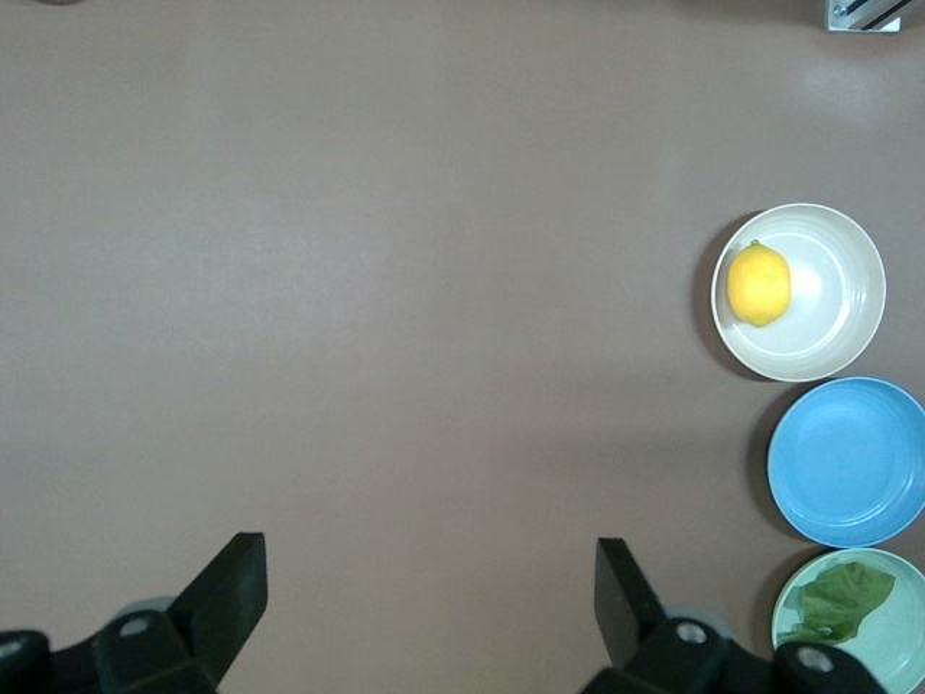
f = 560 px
Taking its longest dimension, the lemon at pixel 759,271 measures about 9.0 centimeters.
Measured in 3D, the distance from the lemon at pixel 759,271 to the green lettuce at pixel 833,603 is 40.0 centimeters.
